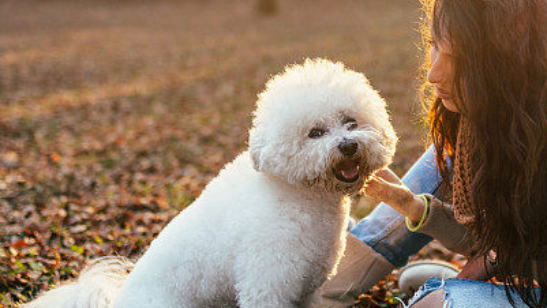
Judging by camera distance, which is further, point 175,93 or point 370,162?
point 175,93

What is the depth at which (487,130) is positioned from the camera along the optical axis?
2689 millimetres

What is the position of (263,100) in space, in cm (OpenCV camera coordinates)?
(-4, -23, 313)

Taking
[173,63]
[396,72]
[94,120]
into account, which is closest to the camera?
[94,120]

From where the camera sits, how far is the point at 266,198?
316cm

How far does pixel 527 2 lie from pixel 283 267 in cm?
147

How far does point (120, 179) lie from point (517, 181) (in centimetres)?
507

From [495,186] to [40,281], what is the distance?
308 cm

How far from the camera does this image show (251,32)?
17034 mm

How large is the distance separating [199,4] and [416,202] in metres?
20.3

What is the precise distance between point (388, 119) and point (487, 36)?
2.52 feet

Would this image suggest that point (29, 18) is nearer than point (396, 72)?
No

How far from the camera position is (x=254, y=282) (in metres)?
3.11

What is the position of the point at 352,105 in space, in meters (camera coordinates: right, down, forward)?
(0.34, -0.21, 3.04)

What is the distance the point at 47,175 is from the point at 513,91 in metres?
5.64

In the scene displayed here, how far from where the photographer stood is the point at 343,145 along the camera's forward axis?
114 inches

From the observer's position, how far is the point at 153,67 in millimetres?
13576

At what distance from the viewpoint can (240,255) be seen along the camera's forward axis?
316 centimetres

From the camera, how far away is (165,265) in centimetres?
335

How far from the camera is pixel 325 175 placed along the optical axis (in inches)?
116

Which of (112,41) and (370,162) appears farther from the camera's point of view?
(112,41)

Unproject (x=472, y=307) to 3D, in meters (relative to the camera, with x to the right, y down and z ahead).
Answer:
(0.79, 0.61, 2.86)

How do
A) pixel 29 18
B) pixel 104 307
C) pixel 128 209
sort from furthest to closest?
pixel 29 18 → pixel 128 209 → pixel 104 307
